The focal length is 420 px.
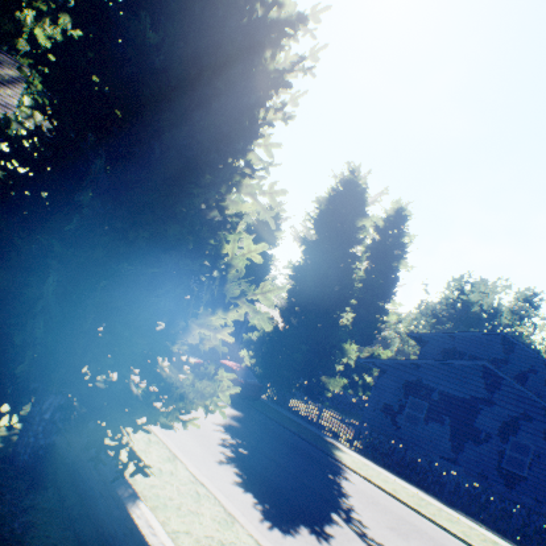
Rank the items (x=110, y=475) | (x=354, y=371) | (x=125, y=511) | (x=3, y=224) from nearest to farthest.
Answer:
1. (x=3, y=224)
2. (x=125, y=511)
3. (x=110, y=475)
4. (x=354, y=371)

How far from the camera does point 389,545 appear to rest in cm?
1077

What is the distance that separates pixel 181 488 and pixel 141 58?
331 inches

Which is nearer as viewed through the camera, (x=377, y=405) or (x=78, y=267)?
(x=78, y=267)

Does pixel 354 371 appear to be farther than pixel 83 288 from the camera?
Yes

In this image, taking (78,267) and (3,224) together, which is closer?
(3,224)

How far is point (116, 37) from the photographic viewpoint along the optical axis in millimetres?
7101

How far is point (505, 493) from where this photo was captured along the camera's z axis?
21.2m

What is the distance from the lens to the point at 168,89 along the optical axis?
25.3ft

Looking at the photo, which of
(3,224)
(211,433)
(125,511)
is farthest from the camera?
(211,433)

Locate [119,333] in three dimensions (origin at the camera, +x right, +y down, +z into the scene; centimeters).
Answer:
(-221, 86, 589)

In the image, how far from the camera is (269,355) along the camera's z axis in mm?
24935

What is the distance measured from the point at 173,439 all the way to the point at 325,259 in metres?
16.9

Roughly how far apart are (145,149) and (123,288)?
2.65 metres

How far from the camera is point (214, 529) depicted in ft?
25.5

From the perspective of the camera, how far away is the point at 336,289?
88.4 ft

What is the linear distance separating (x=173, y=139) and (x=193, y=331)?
11.4 feet

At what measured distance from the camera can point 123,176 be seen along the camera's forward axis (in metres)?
6.51

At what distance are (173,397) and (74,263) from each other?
117 inches

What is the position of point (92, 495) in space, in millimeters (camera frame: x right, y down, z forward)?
(-3045, 3746, 6877)

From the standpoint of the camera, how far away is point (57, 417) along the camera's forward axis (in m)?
7.73

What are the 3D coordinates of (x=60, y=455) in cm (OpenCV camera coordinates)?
(-429, 367, 818)

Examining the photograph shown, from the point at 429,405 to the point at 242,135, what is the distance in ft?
67.4
